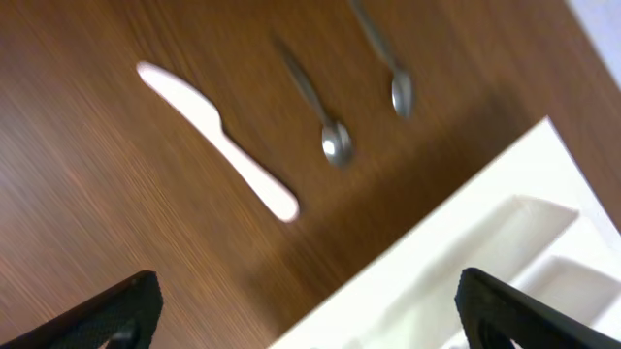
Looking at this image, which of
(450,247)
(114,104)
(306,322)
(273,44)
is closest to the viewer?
(306,322)

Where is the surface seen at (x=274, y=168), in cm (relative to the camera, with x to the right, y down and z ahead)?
(-3.3, -0.6, 27.9)

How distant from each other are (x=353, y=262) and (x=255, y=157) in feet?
0.427

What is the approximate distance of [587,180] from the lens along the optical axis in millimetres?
350

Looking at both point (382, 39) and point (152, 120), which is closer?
point (152, 120)

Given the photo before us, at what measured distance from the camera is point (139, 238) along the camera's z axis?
0.253 metres

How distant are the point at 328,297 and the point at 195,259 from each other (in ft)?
0.395

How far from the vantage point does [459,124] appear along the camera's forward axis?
1.053ft

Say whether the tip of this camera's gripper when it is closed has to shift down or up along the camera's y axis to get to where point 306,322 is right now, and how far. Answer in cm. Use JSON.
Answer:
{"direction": "down", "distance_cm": 7.3}

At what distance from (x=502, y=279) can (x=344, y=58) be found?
0.253 m

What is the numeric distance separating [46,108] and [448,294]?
0.380 meters

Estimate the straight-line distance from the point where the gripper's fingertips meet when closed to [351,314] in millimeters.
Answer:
212

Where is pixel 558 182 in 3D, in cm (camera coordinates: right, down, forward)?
(23.0, 0.7, 29.0)

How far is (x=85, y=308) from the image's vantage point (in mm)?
68

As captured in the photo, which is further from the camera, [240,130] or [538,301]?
[240,130]

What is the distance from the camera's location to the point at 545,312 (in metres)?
0.065

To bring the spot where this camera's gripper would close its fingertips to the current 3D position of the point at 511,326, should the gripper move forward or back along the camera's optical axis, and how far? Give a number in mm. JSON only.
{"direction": "back", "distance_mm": 24}

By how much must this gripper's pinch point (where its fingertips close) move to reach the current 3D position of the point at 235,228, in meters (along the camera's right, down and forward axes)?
(-0.064, 0.012, 0.174)

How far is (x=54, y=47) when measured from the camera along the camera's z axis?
0.249 m

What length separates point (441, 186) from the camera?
0.312 metres

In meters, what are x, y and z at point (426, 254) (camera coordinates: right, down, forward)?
(0.110, 0.076, 0.302)

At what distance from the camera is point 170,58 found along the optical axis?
0.267 metres

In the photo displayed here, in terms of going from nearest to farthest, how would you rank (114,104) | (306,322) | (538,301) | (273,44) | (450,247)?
1. (538,301)
2. (306,322)
3. (114,104)
4. (273,44)
5. (450,247)

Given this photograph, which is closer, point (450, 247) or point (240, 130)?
point (240, 130)

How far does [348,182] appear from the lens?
0.961 ft

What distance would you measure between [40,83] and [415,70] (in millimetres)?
327

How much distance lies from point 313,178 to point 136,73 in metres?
0.174
